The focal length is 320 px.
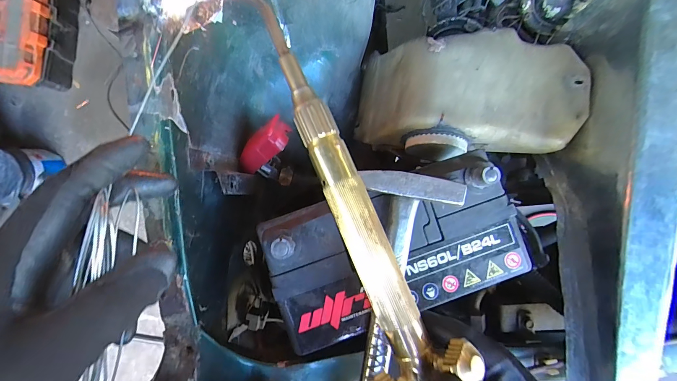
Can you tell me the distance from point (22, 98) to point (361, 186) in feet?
5.450

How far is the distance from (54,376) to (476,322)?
15.63 inches

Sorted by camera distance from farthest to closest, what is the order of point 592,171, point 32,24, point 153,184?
point 32,24, point 592,171, point 153,184

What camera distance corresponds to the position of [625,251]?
0.915 feet

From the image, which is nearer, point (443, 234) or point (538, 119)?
point (443, 234)

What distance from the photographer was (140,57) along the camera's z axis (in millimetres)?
246

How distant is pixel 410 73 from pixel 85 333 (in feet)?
1.160

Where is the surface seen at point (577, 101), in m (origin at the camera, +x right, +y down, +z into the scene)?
(0.257, -0.096, 0.343)

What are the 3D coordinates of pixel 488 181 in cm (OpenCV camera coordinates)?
(12.9, -0.8, 27.4)

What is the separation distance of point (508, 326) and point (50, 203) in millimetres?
441

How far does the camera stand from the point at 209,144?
30.0 cm

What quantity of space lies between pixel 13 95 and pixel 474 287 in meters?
1.721

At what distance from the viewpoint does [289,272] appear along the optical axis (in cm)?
28.1

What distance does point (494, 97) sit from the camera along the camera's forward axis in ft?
1.146

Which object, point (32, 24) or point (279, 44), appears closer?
point (279, 44)

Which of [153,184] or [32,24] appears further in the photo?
[32,24]

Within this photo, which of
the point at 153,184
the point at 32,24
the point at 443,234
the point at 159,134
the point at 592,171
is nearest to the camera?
the point at 153,184

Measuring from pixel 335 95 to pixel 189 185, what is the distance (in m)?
0.227

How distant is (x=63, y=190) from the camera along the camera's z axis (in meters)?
0.164

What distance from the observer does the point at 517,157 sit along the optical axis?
0.471 metres

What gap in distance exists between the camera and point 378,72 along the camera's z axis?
0.431 meters

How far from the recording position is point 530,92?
35.6cm

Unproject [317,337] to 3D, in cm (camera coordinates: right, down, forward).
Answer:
(-1.8, 13.0, 28.0)
